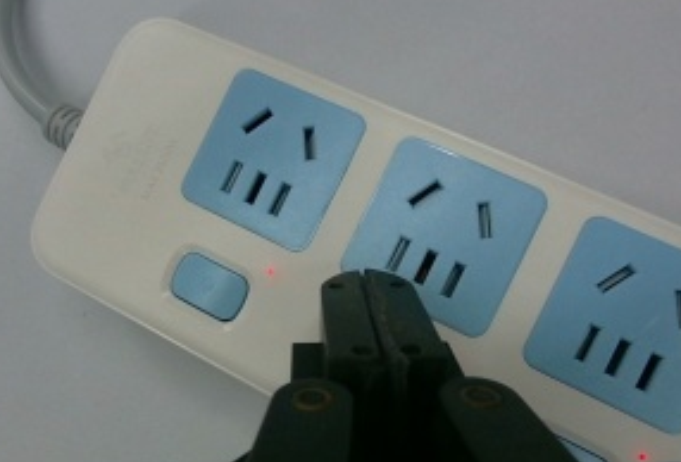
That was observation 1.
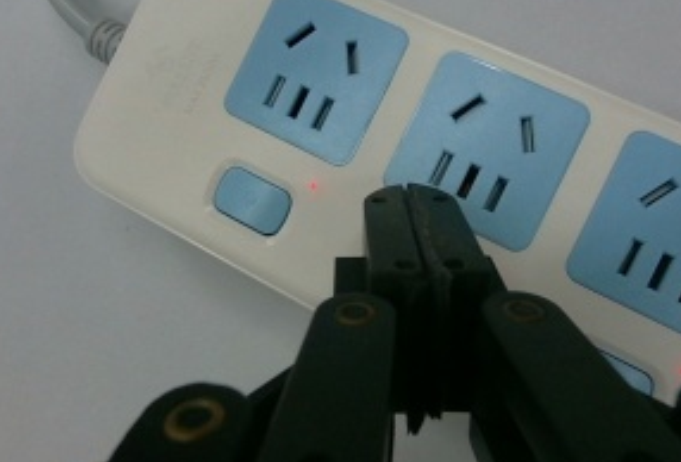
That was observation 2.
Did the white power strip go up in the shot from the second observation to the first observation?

no

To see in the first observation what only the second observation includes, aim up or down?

down

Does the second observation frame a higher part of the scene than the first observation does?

no

